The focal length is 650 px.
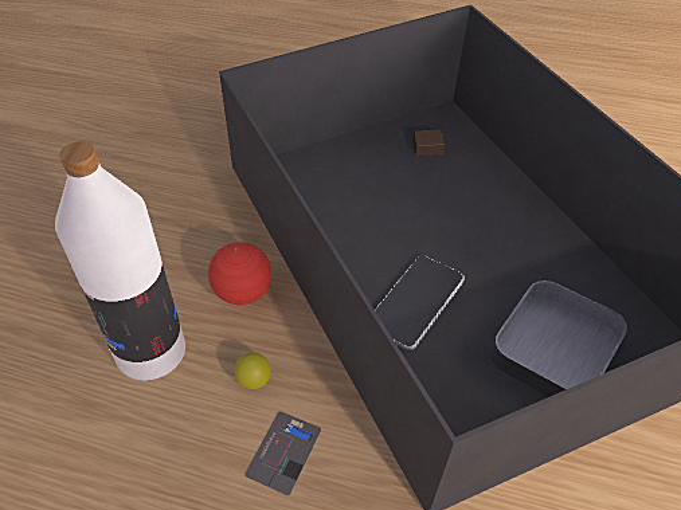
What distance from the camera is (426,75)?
1067 mm

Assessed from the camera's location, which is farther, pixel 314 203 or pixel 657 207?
pixel 314 203

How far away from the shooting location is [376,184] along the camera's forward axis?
39.10 inches

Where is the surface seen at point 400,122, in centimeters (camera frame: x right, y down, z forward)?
(9.8, -21.7, 109.4)

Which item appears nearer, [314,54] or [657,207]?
[657,207]

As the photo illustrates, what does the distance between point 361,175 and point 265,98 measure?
0.607 feet

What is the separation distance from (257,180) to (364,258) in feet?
0.595

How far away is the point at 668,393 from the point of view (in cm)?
71.2

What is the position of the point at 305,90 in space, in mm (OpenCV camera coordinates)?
(-53, -244, 978)

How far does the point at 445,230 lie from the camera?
932 mm

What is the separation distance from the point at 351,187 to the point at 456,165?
0.168 m

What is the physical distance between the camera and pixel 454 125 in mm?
1091

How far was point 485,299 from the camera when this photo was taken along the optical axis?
2.788 ft

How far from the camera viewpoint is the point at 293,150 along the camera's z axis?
1.043 m

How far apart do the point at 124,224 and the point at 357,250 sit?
383 mm

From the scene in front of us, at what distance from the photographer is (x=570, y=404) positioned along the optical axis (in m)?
0.594
